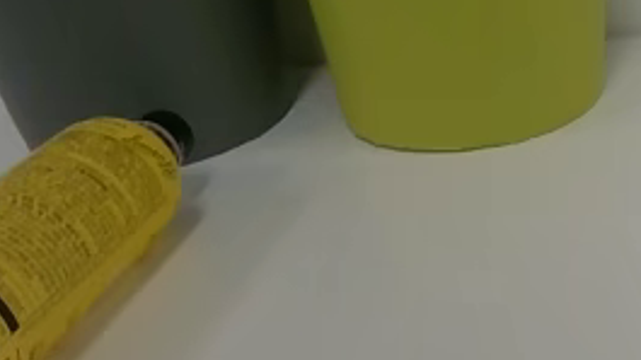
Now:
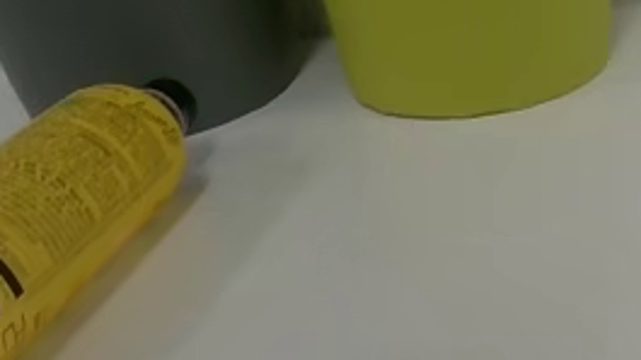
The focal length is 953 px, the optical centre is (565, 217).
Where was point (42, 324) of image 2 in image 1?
[36, 358]
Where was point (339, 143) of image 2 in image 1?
[334, 176]
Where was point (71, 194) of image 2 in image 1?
[67, 229]
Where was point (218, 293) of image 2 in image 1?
[212, 327]
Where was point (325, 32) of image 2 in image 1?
[320, 62]
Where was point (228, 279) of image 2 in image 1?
[222, 312]
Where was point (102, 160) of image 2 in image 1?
[99, 194]
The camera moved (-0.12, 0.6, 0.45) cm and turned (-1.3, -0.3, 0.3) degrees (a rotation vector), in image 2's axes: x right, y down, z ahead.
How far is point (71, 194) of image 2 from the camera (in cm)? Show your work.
Match in image 1: (67, 229)
Lens distortion: small
Corrected for the turn = (67, 229) rotated by (1.3, 0.3, -0.3) degrees = (73, 210)
Disparity in y = 210 - 194 = 16 px
Pixels from centre = 210 - 217 = -7 px
Depth = (focal length × move down - pixels from centre × move ahead) / disparity = (953 × 0.6 - (-7) × 0.45) / 16 = (571.8 - (-3.15)) / 16 = 574.95 / 16 = 35.9 cm
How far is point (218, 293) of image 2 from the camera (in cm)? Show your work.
Match in image 1: (212, 327)
Lens distortion: small
Corrected for the turn = (212, 327) rotated by (1.3, 0.3, -0.3) degrees = (219, 307)
Disparity in y = 307 - 293 = 14 px
Pixels from centre = 307 - 217 = 90 px
Depth = (focal length × move down - pixels from centre × move ahead) / disparity = (953 × 0.6 - 90 × 0.45) / 14 = (571.8 - 40.5) / 14 = 531.3 / 14 = 37.9 cm
